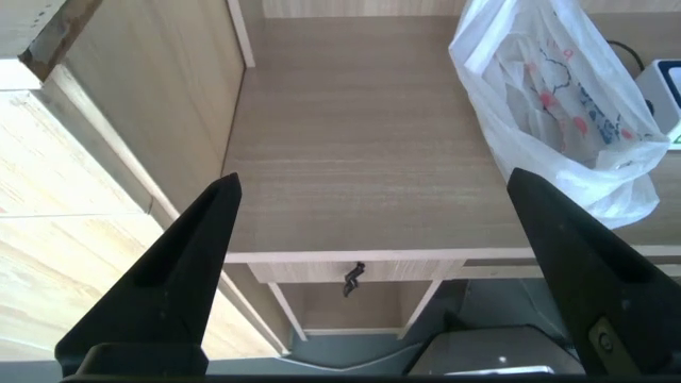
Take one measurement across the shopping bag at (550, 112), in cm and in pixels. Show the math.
Actual size ≈ 17.9 cm
Edge pixels: (490, 147), (626, 69)
Size in pixels = √((626 - 490)² + (147 - 69)²) = 157 px
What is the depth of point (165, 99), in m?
0.315
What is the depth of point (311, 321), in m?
0.941
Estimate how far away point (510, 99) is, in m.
0.522
